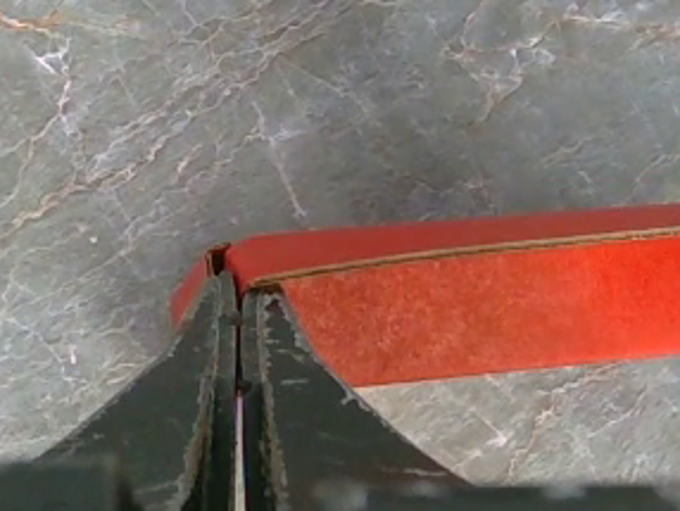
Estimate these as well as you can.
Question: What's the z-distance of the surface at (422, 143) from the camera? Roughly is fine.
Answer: 25 cm.

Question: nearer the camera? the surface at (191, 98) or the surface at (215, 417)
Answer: The surface at (215, 417).

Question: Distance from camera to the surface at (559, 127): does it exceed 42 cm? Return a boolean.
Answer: False

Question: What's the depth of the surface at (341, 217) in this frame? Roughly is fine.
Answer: 24 cm.

